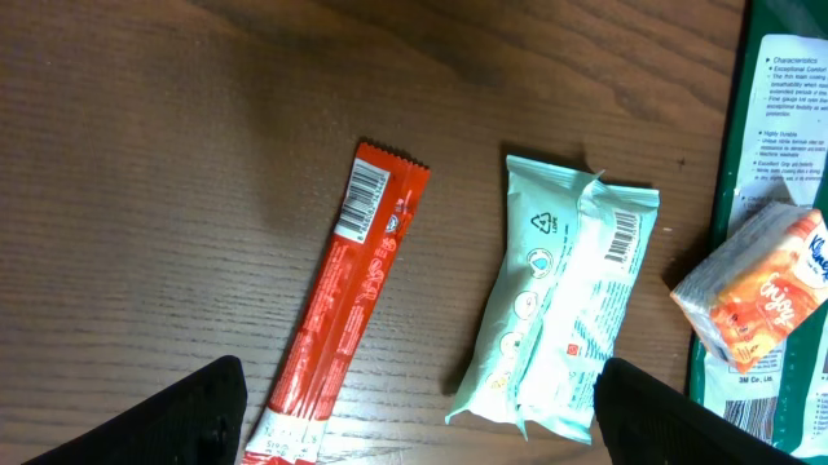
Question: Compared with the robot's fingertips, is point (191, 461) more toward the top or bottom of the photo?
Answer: bottom

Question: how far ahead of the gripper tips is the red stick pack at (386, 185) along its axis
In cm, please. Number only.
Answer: 10.0

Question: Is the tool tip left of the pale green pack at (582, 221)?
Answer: yes

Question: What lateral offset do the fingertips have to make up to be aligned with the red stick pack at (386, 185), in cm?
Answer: 1.3 to the left

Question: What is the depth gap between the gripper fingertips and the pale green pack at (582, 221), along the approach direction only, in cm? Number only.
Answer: 9.7

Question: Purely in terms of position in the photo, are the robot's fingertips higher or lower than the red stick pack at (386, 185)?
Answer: lower

